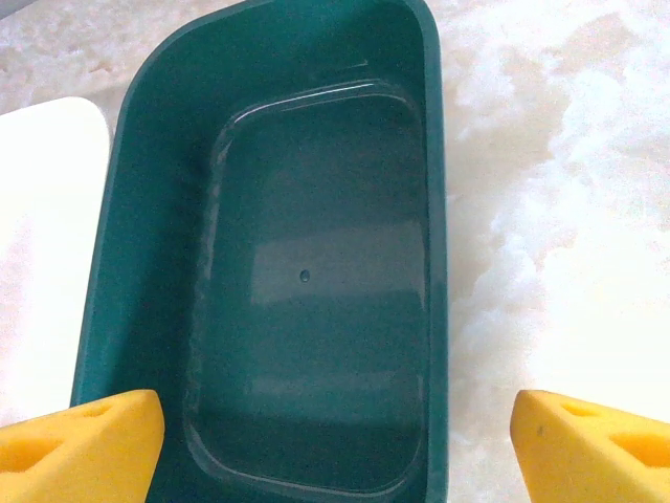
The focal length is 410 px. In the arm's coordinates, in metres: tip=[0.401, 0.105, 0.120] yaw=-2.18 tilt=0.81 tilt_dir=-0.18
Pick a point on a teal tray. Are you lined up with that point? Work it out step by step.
Teal tray: at (314, 272)
Going straight down, the gripper lands at: (427, 390)
Error right in the image: about -0.056 m
Error up in the image: about 0.058 m
Image right, in the arm's axes = (cos(yaw), sin(yaw)) = (cos(-2.18), sin(-2.18)) = (-0.572, -0.820)
Image up, in the arm's axes = (-sin(yaw), cos(yaw)) = (0.820, -0.572)
Move = error right * image right + error up * image up = -0.056 * (-0.572, -0.820) + 0.058 * (0.820, -0.572) = (0.080, 0.013) m
Goal = tip + move = (0.401, 0.105) + (0.080, 0.013) = (0.481, 0.118) m
Distance to move = sqrt(0.080^2 + 0.013^2) = 0.081 m
Lined up (within 0.02 m)? 0.081 >= 0.02, so no
